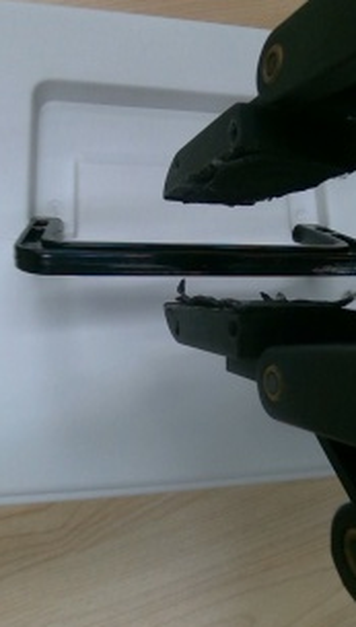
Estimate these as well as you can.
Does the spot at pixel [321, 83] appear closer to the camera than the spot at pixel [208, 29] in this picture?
yes
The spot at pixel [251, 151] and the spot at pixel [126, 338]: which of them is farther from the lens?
the spot at pixel [126, 338]
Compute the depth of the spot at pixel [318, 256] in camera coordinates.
It's roughly 10.1 cm from the lens.
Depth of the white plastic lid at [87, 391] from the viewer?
The camera is 14.5 cm from the white plastic lid at [87, 391].
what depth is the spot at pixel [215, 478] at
15.1 cm or so.
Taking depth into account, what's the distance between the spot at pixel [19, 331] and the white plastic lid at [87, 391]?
It's about 2.9 cm.
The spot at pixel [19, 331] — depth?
Close to 14.3 cm.
